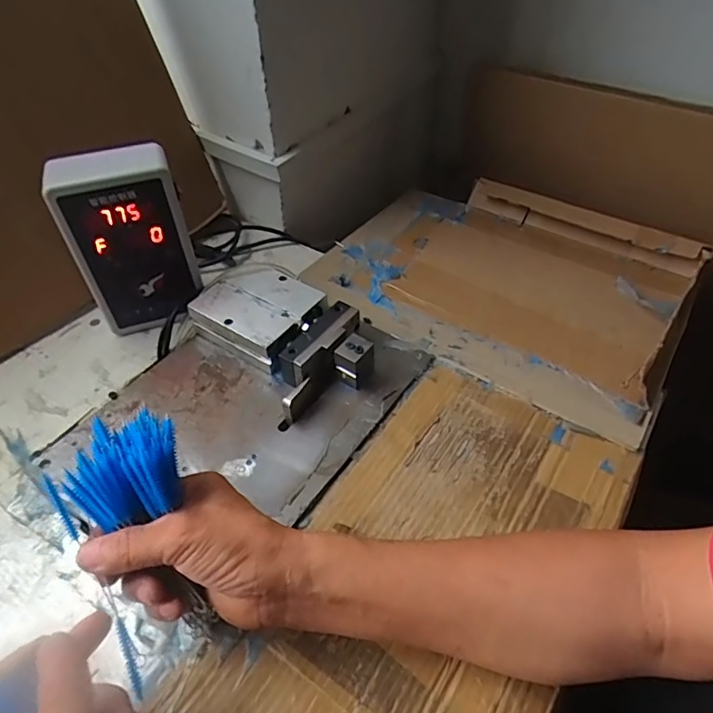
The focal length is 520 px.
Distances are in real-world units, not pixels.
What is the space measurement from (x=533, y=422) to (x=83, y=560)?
0.378 m

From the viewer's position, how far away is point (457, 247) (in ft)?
2.250

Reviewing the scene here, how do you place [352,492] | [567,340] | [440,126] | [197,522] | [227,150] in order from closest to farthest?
[197,522] < [352,492] < [567,340] < [227,150] < [440,126]

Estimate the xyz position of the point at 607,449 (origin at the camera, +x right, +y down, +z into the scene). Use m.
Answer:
(0.226, 0.084, 0.467)

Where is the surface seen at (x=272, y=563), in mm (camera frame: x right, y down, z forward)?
(-49, 122, 305)

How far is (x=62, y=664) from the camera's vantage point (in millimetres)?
269

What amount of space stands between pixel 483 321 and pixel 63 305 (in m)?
0.477

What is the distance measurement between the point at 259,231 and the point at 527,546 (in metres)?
0.520

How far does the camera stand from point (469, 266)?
0.657m

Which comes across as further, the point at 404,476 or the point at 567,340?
the point at 567,340

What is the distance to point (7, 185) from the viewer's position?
51.9 cm

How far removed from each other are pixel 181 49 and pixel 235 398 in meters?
0.422

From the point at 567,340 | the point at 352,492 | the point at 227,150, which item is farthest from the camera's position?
the point at 227,150

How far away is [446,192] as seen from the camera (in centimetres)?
103.9

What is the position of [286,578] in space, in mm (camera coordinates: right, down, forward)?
(-41, 131, 305)

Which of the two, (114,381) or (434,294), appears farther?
(434,294)

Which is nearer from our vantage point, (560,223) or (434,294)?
(434,294)

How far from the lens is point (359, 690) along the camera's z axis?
1.112 ft

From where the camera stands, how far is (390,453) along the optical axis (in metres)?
0.463

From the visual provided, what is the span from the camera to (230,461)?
45.1cm

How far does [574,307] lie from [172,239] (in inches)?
17.53

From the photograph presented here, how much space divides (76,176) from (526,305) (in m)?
0.477

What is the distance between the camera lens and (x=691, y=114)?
0.616 metres
